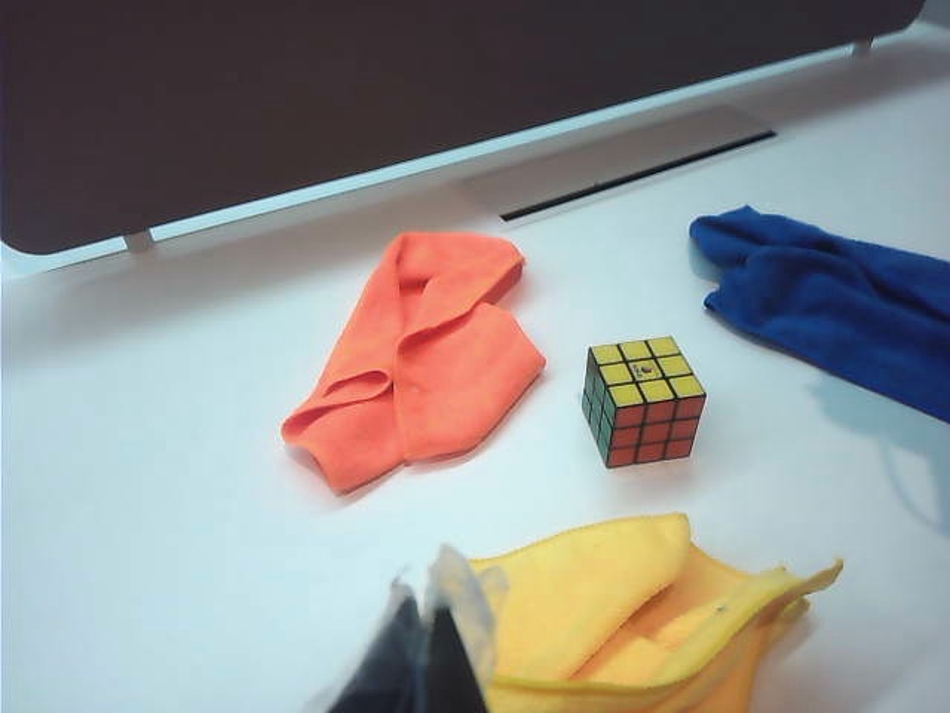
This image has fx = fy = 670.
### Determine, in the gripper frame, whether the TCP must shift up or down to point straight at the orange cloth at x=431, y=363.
down

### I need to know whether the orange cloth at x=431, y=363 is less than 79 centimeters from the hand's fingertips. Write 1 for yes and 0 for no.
1

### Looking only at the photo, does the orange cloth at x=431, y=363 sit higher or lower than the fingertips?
higher

